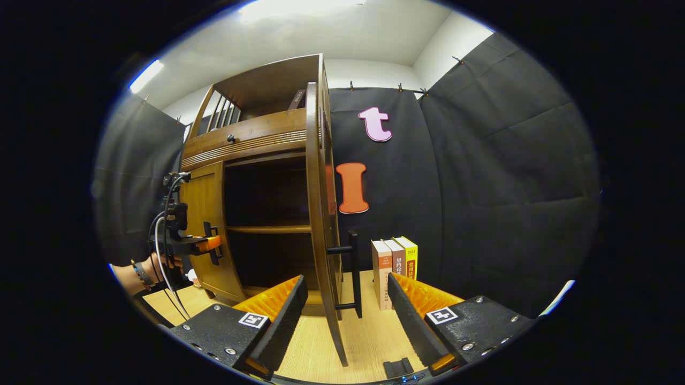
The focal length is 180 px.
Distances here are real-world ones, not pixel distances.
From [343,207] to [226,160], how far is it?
681 millimetres

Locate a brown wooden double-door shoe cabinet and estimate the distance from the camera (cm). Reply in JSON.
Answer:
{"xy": [257, 214], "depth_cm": 82.5}

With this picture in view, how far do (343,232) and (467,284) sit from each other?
0.876m

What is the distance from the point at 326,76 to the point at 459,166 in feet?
2.991

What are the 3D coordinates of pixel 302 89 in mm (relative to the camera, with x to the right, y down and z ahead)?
(-233, -688, 767)

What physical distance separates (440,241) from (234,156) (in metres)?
1.186

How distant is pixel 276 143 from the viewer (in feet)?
1.470

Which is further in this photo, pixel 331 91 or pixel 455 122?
pixel 331 91

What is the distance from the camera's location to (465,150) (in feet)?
2.510

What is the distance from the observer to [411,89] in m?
1.070

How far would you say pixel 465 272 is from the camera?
2.427ft

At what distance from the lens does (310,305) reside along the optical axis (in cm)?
47.0

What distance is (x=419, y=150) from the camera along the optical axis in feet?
3.270

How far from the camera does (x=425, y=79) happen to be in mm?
1399

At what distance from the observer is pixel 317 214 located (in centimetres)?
15.2

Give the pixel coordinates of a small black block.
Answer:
(398, 368)

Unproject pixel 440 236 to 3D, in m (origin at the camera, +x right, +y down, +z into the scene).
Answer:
(0.613, 0.290, 0.944)

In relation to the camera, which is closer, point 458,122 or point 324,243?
point 324,243
